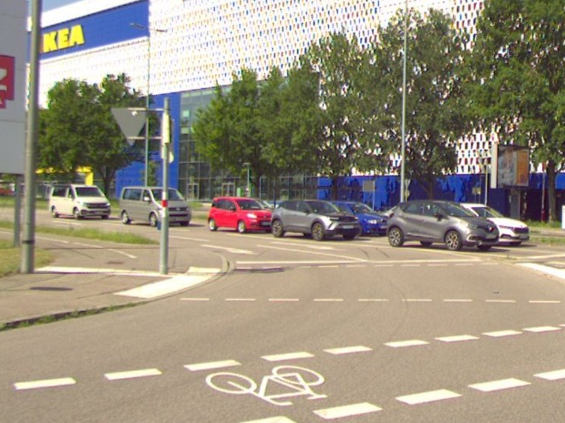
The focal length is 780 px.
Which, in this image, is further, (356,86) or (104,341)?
(356,86)

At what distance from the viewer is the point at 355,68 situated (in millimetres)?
75373

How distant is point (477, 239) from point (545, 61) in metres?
35.1

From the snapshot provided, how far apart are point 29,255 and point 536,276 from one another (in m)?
11.0

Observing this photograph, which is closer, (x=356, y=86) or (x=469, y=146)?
(x=356, y=86)

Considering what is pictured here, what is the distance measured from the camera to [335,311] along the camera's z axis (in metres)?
11.1

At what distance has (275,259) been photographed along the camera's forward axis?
2065cm

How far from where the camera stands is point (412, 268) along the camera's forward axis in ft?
58.8

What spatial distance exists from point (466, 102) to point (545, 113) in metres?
8.04

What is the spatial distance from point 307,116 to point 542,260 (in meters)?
50.6

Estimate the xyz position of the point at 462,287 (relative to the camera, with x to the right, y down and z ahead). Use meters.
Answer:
(3.36, 1.36, 14.24)

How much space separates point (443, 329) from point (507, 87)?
50.1 m

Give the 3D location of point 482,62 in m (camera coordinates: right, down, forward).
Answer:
(15.21, -10.90, 57.86)

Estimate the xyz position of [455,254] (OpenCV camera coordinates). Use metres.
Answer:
(5.03, 1.21, 22.16)

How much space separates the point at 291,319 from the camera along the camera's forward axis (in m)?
10.2

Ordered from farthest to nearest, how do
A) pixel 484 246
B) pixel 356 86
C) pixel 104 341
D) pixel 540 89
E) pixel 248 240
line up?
1. pixel 356 86
2. pixel 540 89
3. pixel 248 240
4. pixel 484 246
5. pixel 104 341

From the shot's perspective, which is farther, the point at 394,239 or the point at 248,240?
the point at 248,240

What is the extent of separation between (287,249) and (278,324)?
15.0 metres

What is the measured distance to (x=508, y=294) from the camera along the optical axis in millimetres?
12819

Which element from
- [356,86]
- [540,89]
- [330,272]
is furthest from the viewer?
[356,86]

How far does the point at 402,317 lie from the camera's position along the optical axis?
10441mm

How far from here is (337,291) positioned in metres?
13.6

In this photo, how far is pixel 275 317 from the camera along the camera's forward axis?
10452 mm
